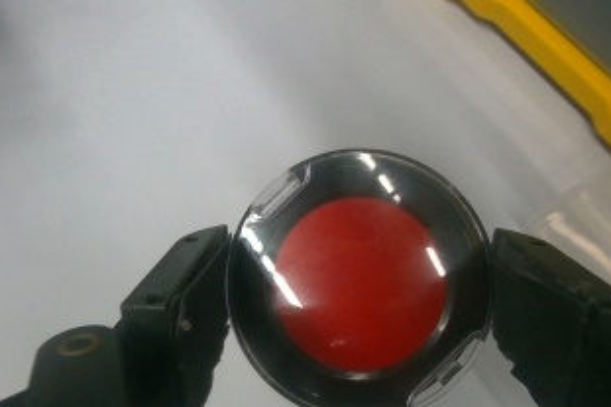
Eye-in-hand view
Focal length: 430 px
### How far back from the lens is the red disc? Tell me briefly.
In this image, the depth of the red disc is roughly 3 in.

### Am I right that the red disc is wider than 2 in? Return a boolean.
False

